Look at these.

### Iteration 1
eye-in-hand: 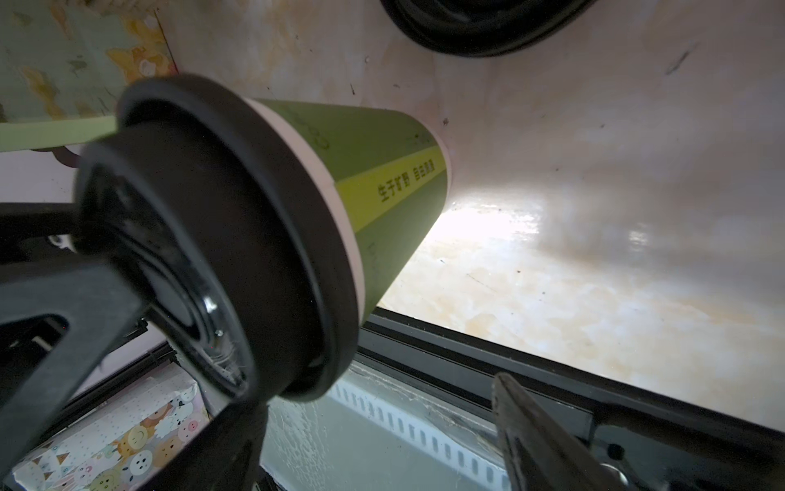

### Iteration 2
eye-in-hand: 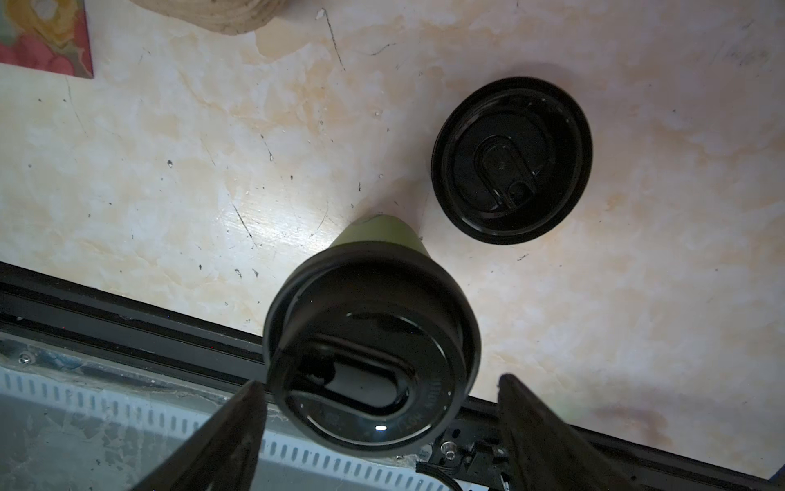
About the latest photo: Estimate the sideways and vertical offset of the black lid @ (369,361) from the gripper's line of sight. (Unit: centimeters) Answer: 0.5 centimetres left, 0.7 centimetres up
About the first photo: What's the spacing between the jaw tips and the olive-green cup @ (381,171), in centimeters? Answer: 7.0 centimetres
